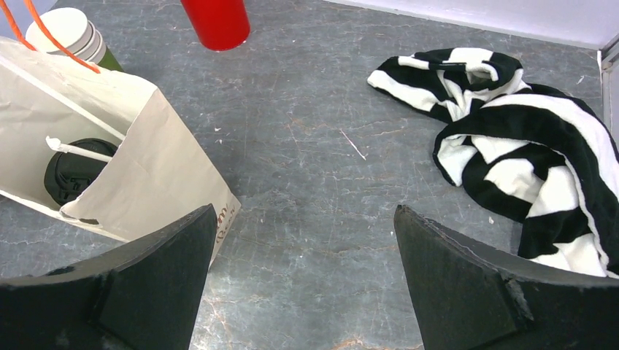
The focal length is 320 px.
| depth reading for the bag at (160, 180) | 277 millimetres |
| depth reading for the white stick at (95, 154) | 336 millimetres |
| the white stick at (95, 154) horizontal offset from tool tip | Left: 226 millimetres |
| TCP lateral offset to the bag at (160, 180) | Left: 129 millimetres |
